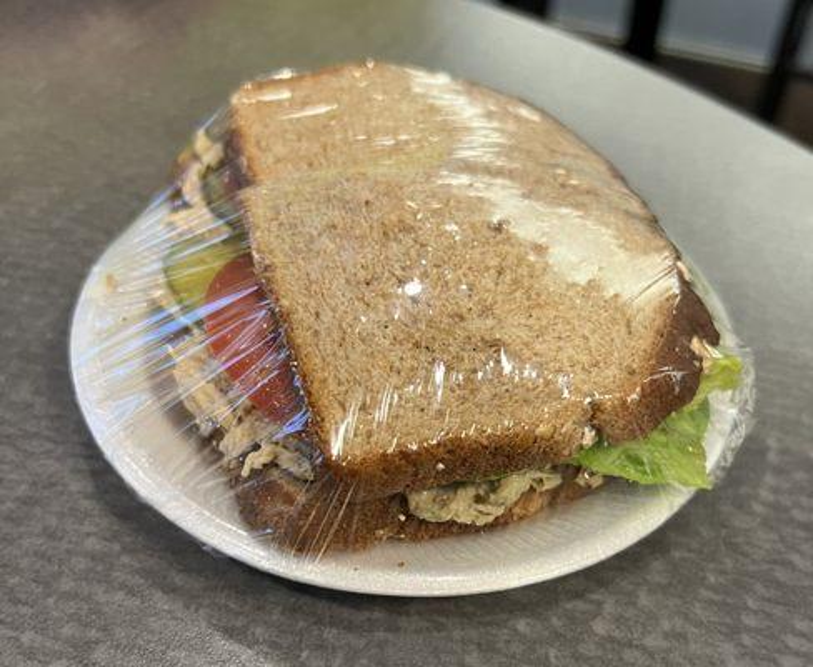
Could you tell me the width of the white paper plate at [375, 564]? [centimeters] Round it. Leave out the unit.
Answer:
14
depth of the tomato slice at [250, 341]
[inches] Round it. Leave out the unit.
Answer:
14
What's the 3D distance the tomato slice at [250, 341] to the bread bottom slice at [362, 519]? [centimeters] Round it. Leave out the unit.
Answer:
5
